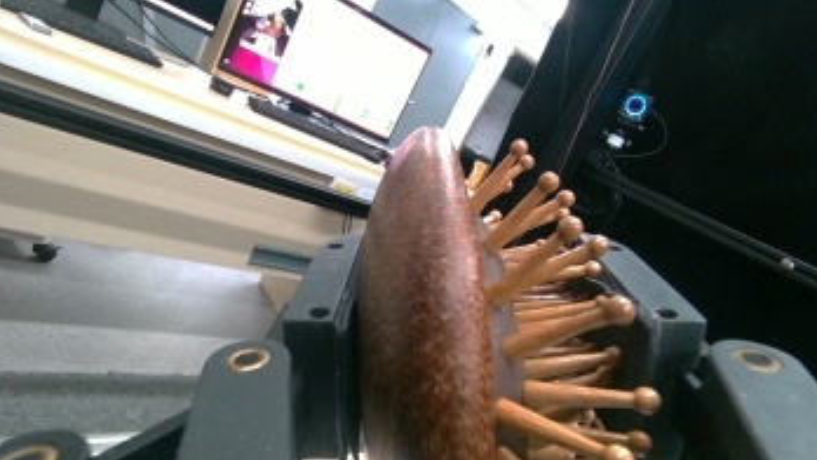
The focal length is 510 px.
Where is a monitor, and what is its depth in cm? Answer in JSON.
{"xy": [308, 50], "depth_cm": 157.6}
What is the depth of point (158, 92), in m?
1.122
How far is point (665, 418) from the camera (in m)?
0.081
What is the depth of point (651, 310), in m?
0.082
